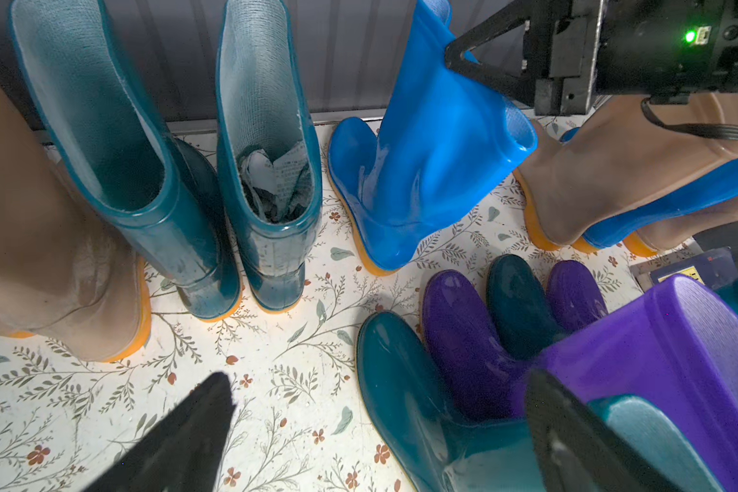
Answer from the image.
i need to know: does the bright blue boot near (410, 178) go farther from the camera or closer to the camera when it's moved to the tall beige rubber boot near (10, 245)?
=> closer
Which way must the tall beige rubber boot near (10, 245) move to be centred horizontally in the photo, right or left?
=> right
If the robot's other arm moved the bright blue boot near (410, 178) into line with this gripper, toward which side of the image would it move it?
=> left
